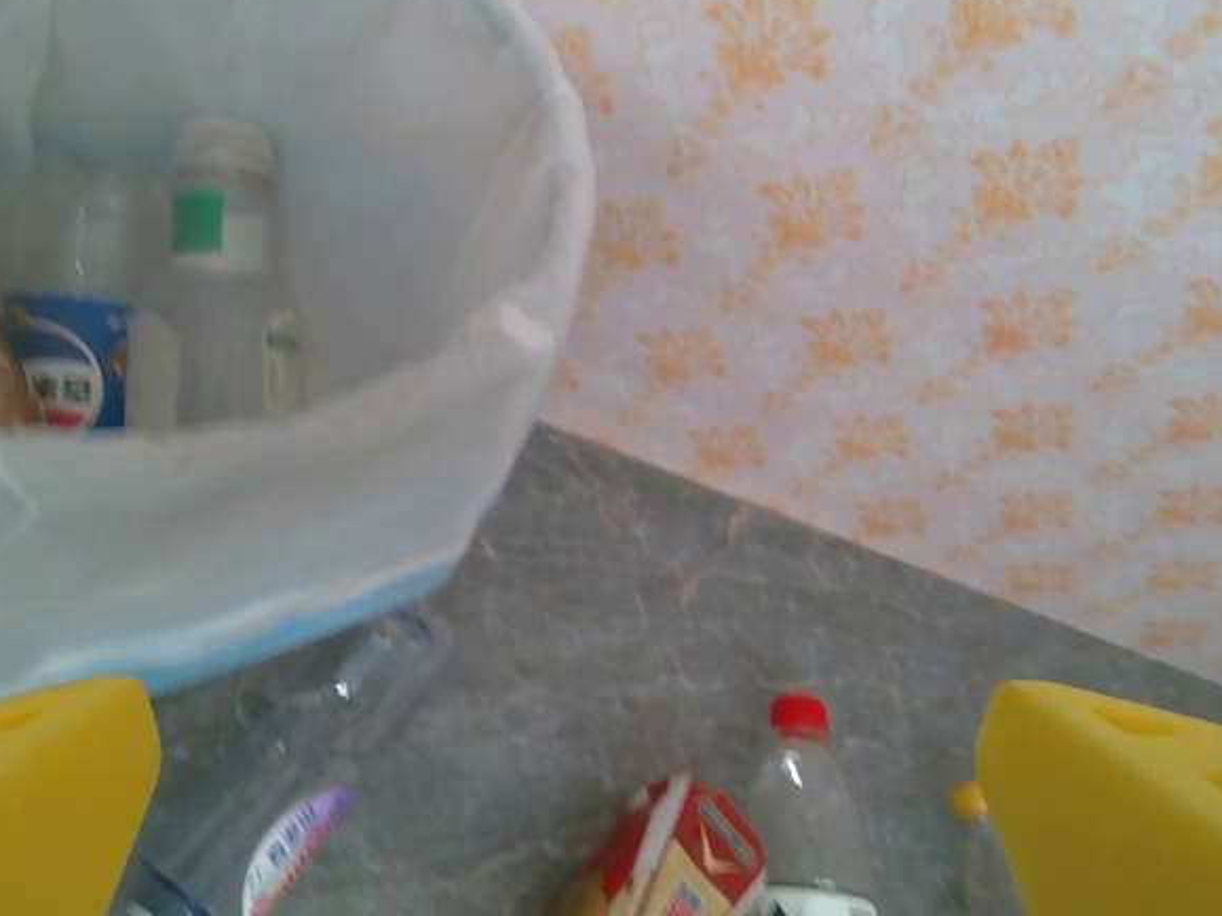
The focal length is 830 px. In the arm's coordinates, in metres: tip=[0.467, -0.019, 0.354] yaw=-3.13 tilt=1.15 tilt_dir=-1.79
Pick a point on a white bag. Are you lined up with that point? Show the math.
White bag: pixel (66, 28)
Spot straight below the gripper: below the image
Error right in the image ≈ -0.139 m
Error up in the image ≈ 0.271 m
Image right, in the arm's axes = (cos(yaw), sin(yaw)) = (cos(-3.13), sin(-3.13)) = (-1.000, -0.012)
Image up, in the arm's axes = (-sin(yaw), cos(yaw)) = (0.012, -1.000)
Move = error right × image right + error up × image up = -0.139 × (-1.000, -0.012) + 0.271 × (0.012, -1.000) = (0.142, -0.269) m
New position = tip + move = (0.467, -0.019) + (0.142, -0.269) = (0.609, -0.288) m
Distance to move = √(0.142² + (-0.269)²) = 0.304 m
Lined up (within 0.02 m)? 0.304 ≥ 0.02, so no
